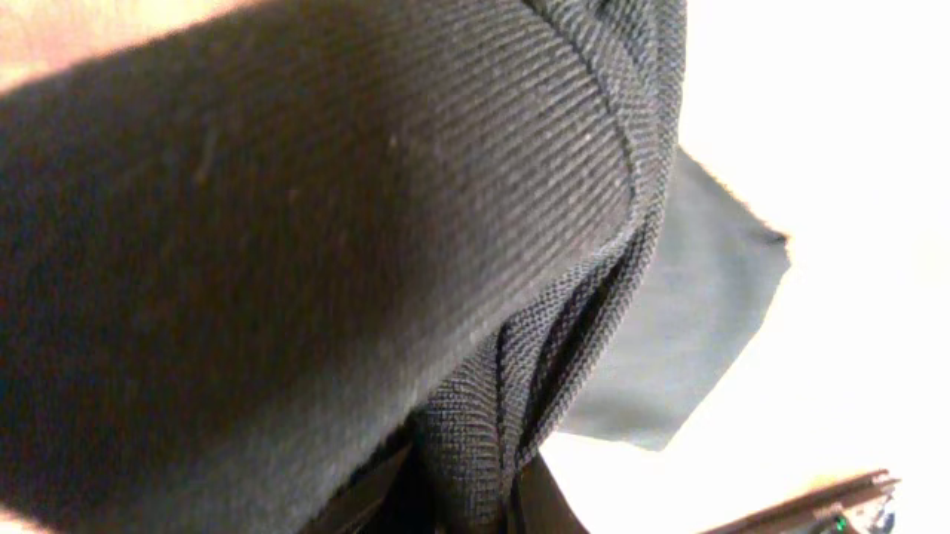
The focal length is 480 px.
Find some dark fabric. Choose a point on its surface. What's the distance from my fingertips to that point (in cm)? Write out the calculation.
Where the fingertips would meet: pixel (471, 438), depth ≈ 9.5 cm
Dark fabric: pixel (693, 318), depth ≈ 30.9 cm
Ahead = object depth − fingertip depth = 30.9 − 9.5 = 21.4 cm
Right of the fingertips ≈ 14.1 cm
Down from the fingertips ≈ -0.2 cm
Total distance = √(ahead² + right² + down²) = √(21.4² + 14.1² + (-0.2)²) = 25.6 cm
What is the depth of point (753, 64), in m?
0.255
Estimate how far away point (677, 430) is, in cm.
37.0
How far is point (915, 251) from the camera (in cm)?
39.5
